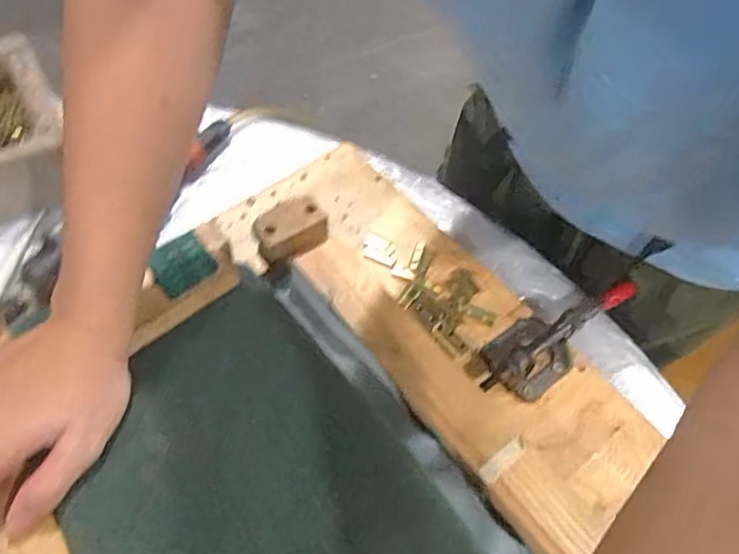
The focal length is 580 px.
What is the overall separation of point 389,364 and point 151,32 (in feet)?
0.887

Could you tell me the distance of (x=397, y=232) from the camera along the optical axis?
557 mm

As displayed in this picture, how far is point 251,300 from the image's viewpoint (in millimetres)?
431

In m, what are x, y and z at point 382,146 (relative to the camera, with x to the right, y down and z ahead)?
(0.038, -0.403, 1.797)

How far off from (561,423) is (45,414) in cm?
36.8

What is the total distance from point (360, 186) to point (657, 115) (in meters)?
0.372

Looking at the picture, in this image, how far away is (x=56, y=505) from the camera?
35.2 centimetres

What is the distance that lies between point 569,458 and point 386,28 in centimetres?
162.1

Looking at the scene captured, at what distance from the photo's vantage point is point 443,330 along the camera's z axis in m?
0.496

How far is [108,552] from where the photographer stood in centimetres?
33.3

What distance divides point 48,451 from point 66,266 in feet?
0.378

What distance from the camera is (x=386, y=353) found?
0.442 meters

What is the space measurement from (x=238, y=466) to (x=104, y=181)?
19.3 centimetres

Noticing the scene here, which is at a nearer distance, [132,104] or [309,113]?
[132,104]

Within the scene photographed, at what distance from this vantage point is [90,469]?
361mm

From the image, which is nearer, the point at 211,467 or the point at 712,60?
the point at 712,60

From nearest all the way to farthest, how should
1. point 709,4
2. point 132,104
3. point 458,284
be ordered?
1. point 709,4
2. point 132,104
3. point 458,284

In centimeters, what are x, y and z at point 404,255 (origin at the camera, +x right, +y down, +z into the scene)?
(3.2, -2.0, 54.1)

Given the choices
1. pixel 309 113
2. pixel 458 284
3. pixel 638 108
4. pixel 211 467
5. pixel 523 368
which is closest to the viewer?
pixel 638 108

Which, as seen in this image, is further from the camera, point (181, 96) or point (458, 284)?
point (458, 284)

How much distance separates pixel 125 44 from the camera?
30.1 cm

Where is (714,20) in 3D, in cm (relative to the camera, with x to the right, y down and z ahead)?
(10.1, -7.5, 17.5)

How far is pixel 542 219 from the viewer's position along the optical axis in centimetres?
68.6
